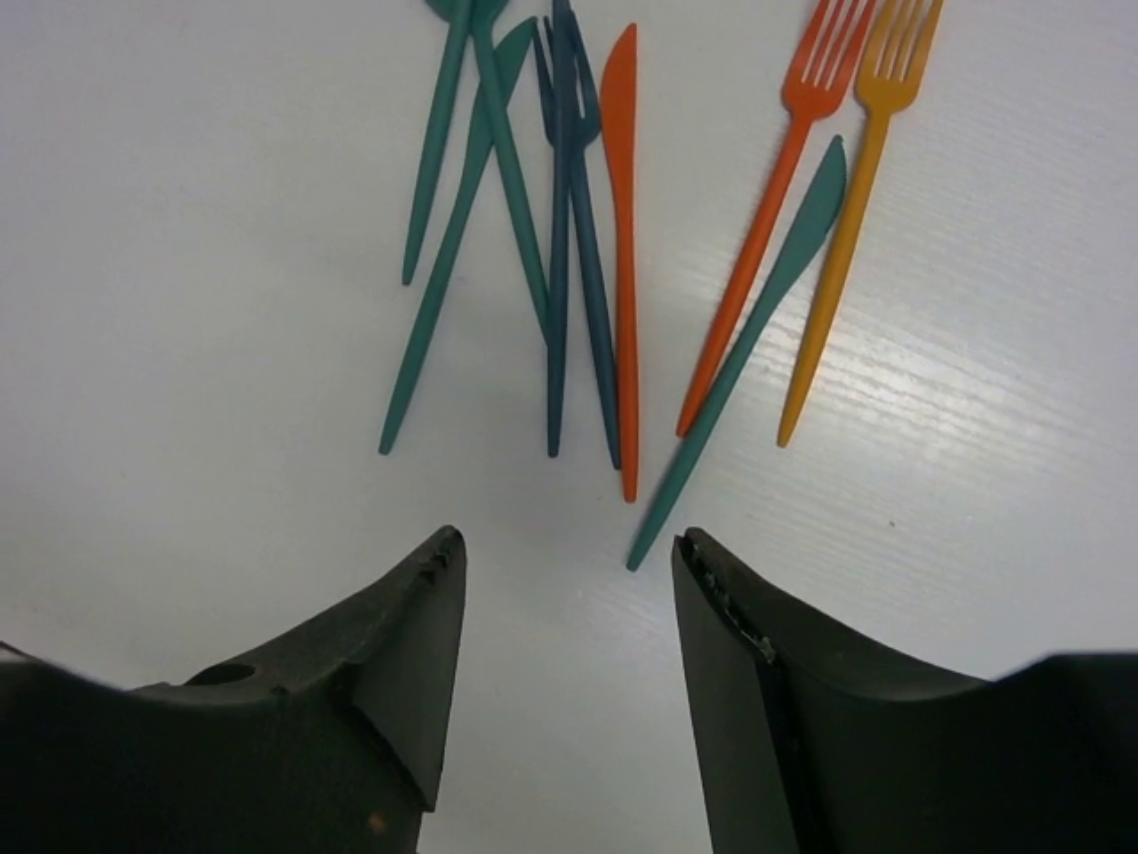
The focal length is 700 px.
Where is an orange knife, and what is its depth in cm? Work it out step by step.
Location: (621, 232)
Endpoints: (618, 40), (620, 481)
Size in the image = sqrt((620 - 618)^2 + (481 - 40)^2) = 441 px
True size: about 17.5 cm
Depth = focal length * true size / size in the image = 700 * 17.5 / 441 = 27.8 cm
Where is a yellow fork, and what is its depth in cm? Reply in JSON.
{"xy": [849, 232], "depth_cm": 26.2}
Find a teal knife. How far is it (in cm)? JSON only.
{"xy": [747, 347], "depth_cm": 27.6}
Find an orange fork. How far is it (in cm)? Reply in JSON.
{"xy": [769, 212], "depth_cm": 26.6}
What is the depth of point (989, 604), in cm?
27.6
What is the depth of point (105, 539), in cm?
33.8
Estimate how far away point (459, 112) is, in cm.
28.4
